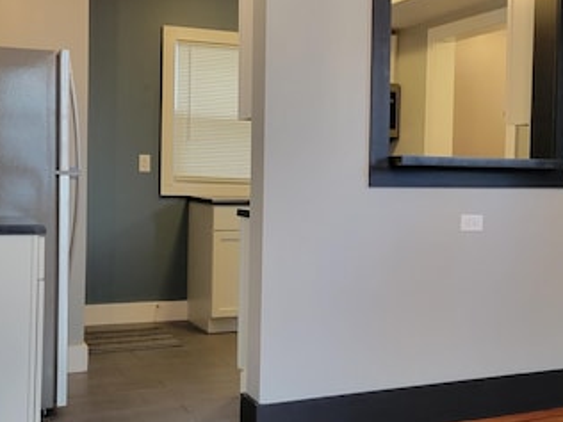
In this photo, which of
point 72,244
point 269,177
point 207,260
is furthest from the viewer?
point 207,260

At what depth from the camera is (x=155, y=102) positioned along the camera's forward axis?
5.66 m

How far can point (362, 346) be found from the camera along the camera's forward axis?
330 cm

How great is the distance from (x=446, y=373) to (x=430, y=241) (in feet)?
1.96

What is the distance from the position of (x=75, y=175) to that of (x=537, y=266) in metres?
2.17

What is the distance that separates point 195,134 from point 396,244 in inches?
109

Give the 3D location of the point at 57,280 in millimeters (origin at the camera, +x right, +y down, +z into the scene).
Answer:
(-990, 307, 3553)

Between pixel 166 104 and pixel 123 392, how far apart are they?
2.43 meters

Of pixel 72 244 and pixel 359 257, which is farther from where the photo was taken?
pixel 72 244

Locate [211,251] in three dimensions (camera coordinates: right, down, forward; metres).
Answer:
(-0.46, 0.27, 5.25)

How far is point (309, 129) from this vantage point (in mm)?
3182

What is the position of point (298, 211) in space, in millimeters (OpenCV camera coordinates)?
(71, -1, 3170)

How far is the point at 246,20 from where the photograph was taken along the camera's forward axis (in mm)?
3514

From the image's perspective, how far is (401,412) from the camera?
336 centimetres

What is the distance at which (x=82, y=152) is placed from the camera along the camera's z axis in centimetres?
431

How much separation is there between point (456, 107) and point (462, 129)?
0.23 metres

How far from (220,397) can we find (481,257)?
1.41 m

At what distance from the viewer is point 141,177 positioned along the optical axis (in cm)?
566

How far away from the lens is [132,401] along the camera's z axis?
373cm

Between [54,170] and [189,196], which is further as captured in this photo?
[189,196]

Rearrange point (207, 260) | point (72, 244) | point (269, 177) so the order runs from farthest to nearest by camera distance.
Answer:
point (207, 260) → point (72, 244) → point (269, 177)

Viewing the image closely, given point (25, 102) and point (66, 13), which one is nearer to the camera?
point (25, 102)

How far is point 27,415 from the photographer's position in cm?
291
